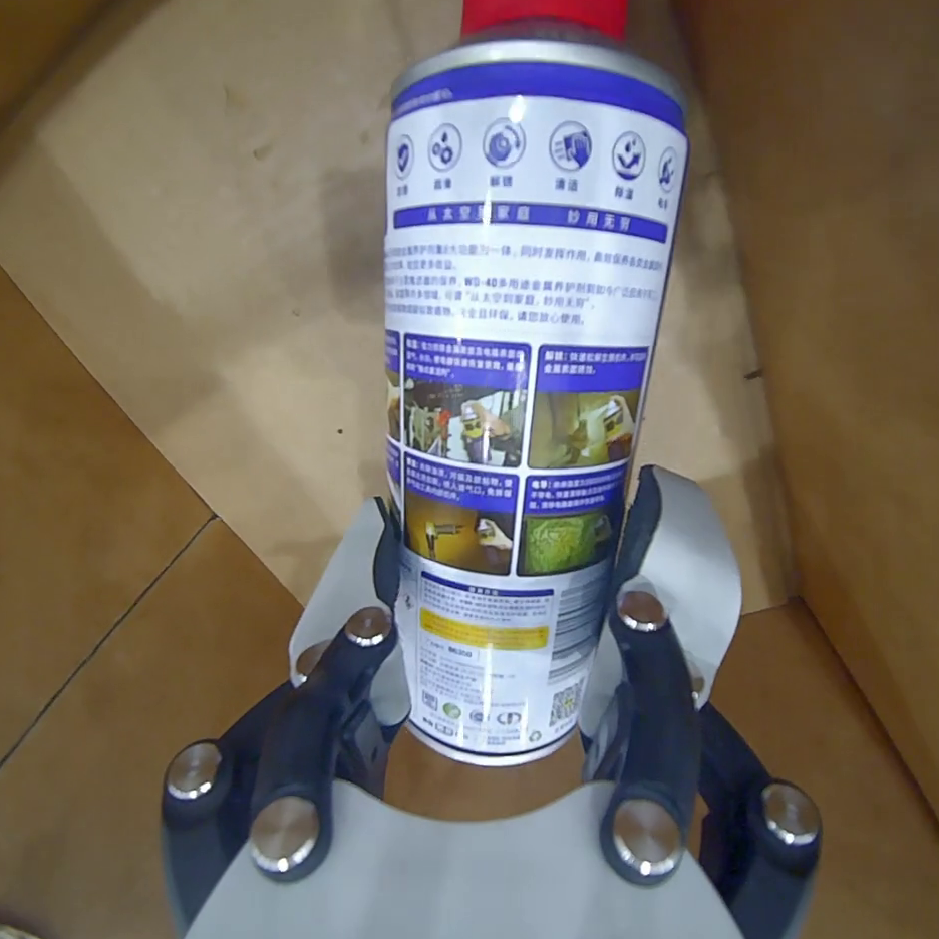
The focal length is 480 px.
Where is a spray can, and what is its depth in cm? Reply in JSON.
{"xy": [537, 148], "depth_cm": 6.7}
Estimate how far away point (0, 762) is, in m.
0.110
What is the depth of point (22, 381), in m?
0.140
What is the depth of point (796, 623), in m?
0.202
